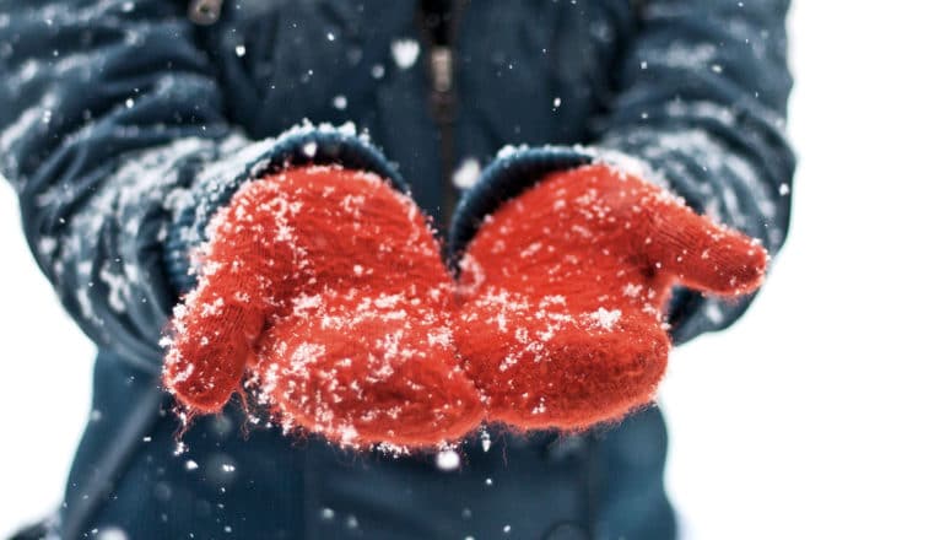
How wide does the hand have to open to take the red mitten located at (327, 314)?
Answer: 11.9cm
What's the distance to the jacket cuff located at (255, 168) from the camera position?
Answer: 67.2cm
